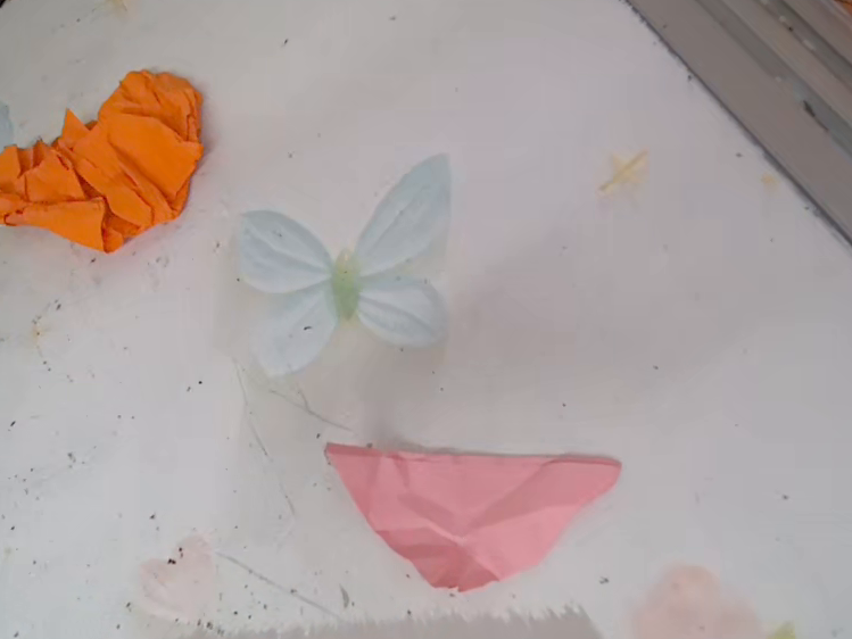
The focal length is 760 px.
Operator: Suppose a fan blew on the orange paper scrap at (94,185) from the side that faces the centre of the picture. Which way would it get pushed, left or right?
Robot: Left
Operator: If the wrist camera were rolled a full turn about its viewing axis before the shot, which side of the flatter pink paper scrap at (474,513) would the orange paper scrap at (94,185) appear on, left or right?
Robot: Left
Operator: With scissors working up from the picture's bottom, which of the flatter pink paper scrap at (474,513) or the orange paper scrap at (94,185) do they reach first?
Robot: The flatter pink paper scrap
